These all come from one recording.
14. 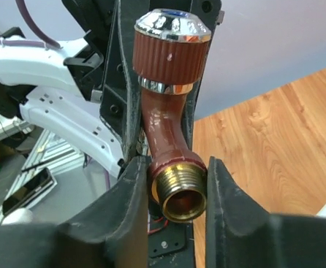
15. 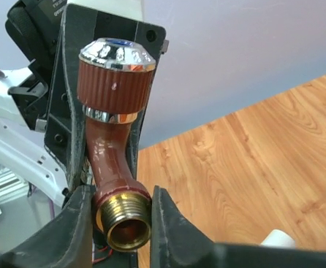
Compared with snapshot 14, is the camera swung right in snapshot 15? yes
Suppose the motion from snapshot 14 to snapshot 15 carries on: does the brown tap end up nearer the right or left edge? left
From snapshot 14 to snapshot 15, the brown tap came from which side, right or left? right
